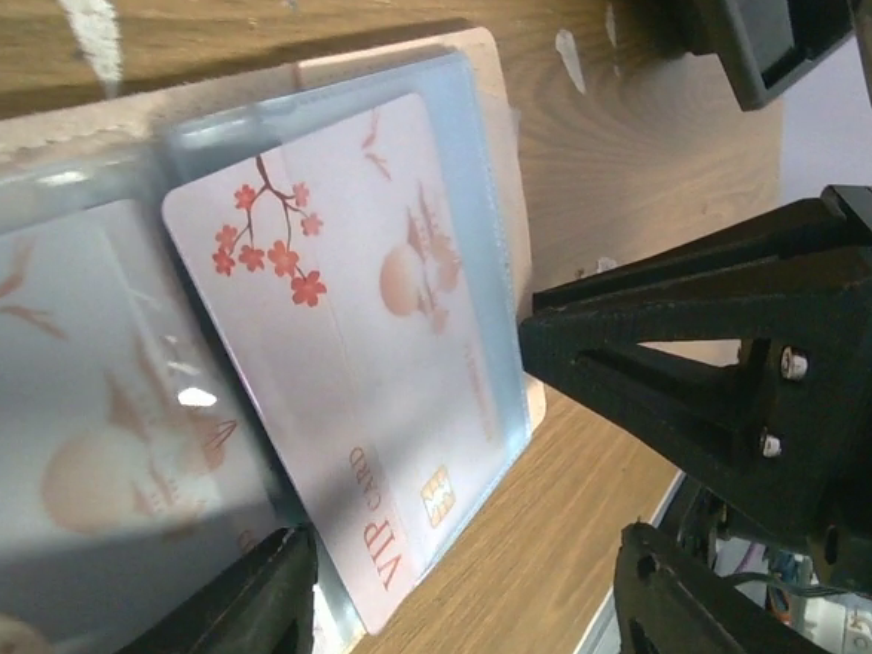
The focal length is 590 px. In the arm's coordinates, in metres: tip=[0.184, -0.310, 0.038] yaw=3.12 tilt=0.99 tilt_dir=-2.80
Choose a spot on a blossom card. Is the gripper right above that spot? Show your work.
Blossom card: at (318, 247)
Spot straight below the gripper: (365, 529)
Offset right in the image ~ -0.009 m
Offset up in the image ~ 0.052 m
Image right, in the arm's axes = (cos(yaw), sin(yaw)) = (cos(3.12), sin(3.12)) = (-1.000, 0.022)
Image up, in the arm's axes = (-sin(yaw), cos(yaw)) = (-0.022, -1.000)
Move = offset right * image right + offset up * image up = -0.009 * (-1.000, 0.022) + 0.052 * (-0.022, -1.000) = (0.008, -0.052) m
New position = tip + move = (0.184, -0.310) + (0.008, -0.052) = (0.192, -0.362) m
Distance to move = sqrt(0.008**2 + (-0.052)**2) = 0.053 m
Lined up (within 0.02 m)? 0.053 >= 0.02, so no
